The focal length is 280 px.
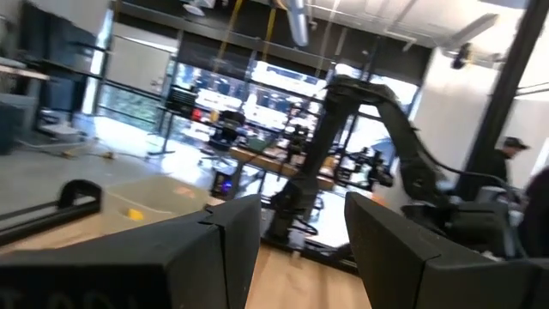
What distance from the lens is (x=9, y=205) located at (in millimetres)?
1888

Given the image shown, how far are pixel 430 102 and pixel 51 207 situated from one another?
4.449 meters

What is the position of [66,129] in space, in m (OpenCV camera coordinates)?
(-2.694, -0.356, 3.510)

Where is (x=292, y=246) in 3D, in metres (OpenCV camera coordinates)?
(0.036, 0.208, 0.645)

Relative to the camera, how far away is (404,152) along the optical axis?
465mm

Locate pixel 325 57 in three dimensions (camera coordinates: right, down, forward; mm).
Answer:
(729, -1502, 4202)

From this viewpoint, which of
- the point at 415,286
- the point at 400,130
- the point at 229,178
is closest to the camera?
the point at 415,286

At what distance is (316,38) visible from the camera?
419.8 cm

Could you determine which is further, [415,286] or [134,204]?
[134,204]

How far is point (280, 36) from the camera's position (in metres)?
4.233

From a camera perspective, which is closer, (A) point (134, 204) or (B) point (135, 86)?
(A) point (134, 204)

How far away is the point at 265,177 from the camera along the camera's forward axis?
3.149m

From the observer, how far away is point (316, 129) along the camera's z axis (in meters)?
0.612

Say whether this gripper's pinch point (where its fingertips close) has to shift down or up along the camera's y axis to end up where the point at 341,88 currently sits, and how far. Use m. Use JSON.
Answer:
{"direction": "up", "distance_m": 0.154}

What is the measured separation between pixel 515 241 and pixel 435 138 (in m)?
4.097

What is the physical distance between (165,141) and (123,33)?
1929mm

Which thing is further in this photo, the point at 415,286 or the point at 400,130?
the point at 400,130

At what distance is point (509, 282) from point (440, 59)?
15.473 ft

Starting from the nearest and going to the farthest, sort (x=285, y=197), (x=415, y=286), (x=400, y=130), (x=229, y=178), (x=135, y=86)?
(x=415, y=286) → (x=400, y=130) → (x=285, y=197) → (x=229, y=178) → (x=135, y=86)

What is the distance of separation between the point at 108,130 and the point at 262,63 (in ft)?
8.754

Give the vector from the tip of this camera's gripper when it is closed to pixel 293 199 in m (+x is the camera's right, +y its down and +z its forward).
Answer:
(0.028, 0.078, 0.530)

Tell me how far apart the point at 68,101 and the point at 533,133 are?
5.988m

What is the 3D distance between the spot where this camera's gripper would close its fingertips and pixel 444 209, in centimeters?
39.7

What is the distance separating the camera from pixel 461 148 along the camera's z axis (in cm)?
391.7

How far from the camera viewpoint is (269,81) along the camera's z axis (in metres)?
4.270

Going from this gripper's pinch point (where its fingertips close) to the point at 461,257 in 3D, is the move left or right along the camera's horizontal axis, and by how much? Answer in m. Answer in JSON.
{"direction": "right", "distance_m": 0.029}

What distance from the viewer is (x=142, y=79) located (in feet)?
14.510
